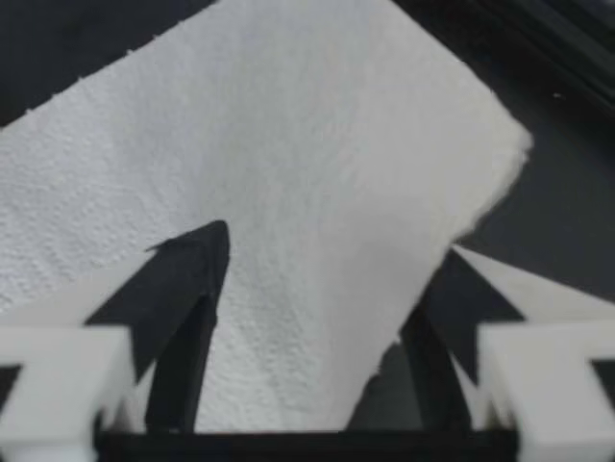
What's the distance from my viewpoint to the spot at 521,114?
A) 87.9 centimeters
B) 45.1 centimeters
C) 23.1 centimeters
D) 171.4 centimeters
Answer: C
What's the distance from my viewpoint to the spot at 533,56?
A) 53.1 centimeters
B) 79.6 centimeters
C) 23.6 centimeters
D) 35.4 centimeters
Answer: C
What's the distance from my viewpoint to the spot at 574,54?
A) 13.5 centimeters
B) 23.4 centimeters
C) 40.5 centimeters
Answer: B
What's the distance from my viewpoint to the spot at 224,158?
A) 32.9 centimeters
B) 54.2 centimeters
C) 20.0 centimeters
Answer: C
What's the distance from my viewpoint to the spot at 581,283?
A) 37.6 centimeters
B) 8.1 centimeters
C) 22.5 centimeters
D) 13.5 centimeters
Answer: C
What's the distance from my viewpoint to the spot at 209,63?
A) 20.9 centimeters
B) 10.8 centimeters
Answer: A
